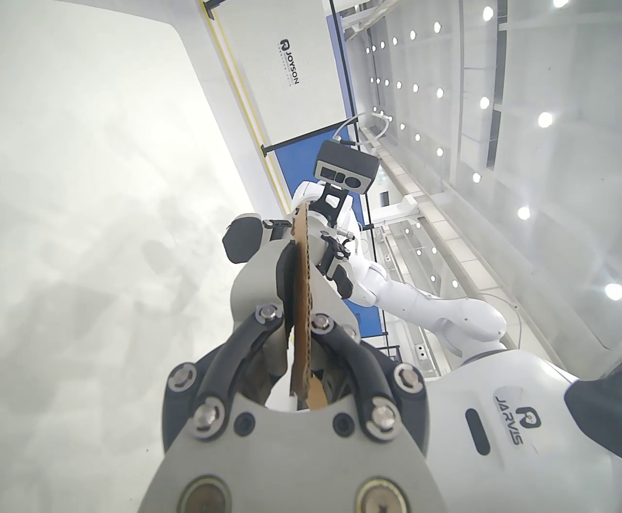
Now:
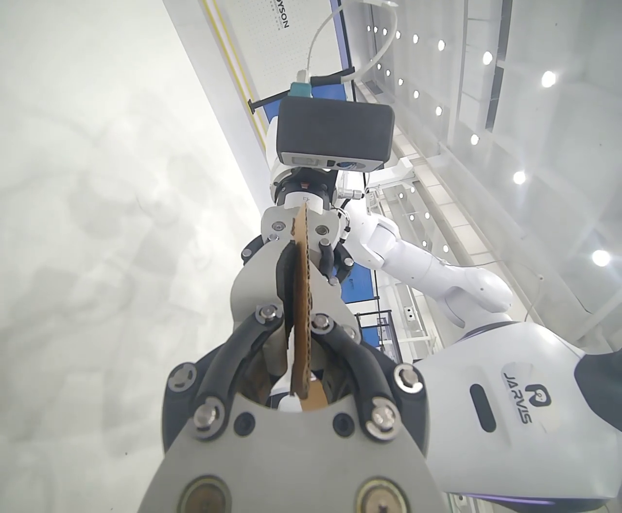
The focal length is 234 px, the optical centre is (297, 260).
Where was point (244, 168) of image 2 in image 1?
[255, 205]
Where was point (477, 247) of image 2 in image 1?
[487, 282]
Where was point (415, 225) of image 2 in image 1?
[422, 260]
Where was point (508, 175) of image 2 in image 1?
[513, 211]
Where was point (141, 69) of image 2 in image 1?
[175, 128]
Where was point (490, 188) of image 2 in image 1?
[495, 223]
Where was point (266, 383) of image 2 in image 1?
on the gripper
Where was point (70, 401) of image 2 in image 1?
[100, 392]
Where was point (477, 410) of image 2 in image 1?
[472, 434]
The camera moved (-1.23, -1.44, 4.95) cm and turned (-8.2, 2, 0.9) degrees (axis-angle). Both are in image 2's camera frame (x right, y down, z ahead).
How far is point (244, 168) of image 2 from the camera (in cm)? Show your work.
In image 1: (255, 205)
Lens distortion: small
Corrected for the turn = (255, 205) rotated by (8.2, -2, -0.9) degrees = (243, 168)
Parallax in x = 243 - 244 = -1 px, too small to triangulate
Estimated depth ≈ 221.2 cm
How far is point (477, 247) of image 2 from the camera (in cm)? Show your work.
In image 1: (487, 282)
Lens distortion: too large to triangulate
Estimated depth ≈ 478.5 cm
